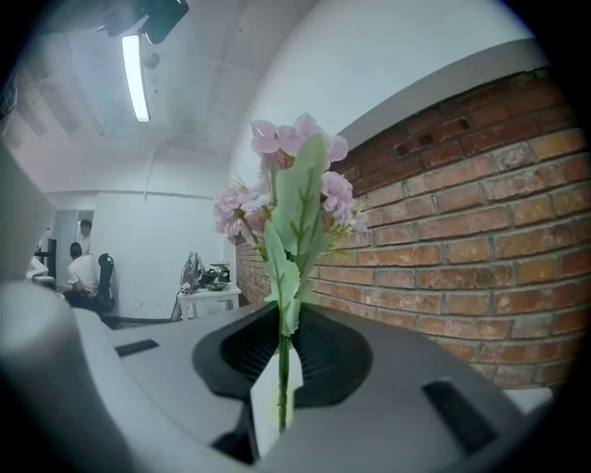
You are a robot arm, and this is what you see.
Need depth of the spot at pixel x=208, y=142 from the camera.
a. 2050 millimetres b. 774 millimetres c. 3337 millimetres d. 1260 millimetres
a.

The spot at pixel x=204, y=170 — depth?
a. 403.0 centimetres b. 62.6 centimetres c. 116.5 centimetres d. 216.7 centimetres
d.

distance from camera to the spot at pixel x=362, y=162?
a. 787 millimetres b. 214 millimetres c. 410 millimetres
c.

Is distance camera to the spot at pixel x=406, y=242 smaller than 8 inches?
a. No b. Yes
a.

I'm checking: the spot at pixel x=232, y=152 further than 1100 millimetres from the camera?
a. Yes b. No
a.

